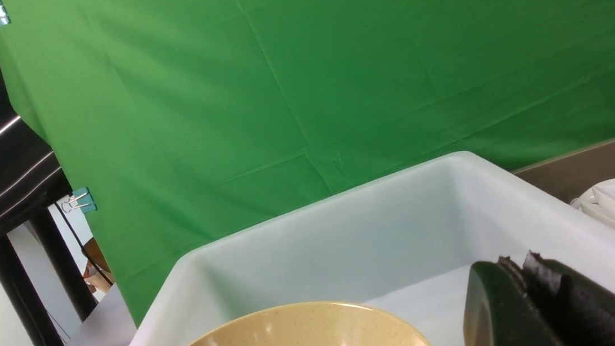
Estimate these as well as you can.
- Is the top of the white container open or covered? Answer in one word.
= Open
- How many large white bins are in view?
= Just one
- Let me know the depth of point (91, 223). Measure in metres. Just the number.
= 0.712
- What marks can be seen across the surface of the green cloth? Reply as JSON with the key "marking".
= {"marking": "crease lines"}
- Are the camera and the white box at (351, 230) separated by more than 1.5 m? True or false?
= False
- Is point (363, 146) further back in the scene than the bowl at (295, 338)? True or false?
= True
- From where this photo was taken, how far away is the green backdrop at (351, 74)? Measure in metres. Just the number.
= 0.674
